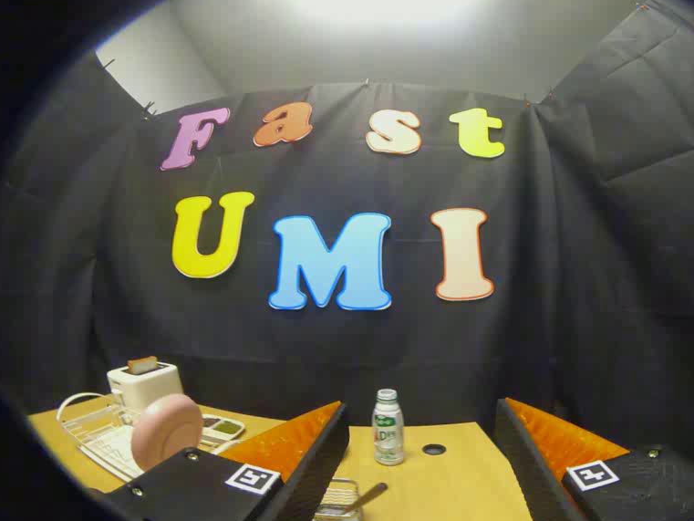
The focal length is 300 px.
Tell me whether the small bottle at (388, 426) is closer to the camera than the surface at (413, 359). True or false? True.
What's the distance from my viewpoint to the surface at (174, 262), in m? It's 0.919 m away.
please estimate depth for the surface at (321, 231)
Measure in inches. 34.8 in.
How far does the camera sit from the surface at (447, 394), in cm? Somewhere near 71.1 cm.
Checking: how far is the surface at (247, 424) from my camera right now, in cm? Close to 65.9 cm.
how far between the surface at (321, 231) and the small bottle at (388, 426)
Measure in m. I get 0.625 m.
